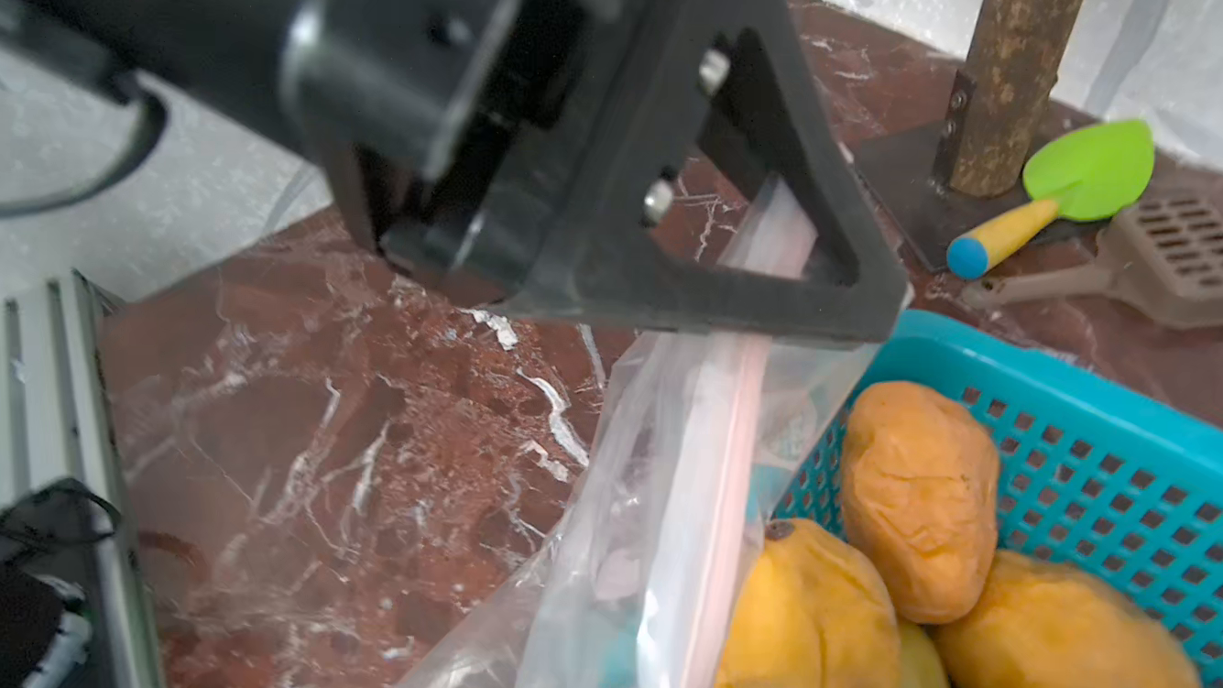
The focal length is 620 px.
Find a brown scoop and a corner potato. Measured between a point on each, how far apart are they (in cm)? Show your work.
Brown scoop: at (1175, 263), depth ≈ 36.8 cm
Corner potato: at (919, 453), depth ≈ 22.4 cm
Difference in the image plane ≈ 23.1 cm
Depth difference = 36.8 − 22.4 = 14.4 cm
Straight-line distance = √(difference in the image plane² + depth difference²) = √(23.1² + 14.4²) = 27.2 cm
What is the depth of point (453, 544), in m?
0.335
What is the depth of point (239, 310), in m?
0.459
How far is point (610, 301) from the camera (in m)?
0.087
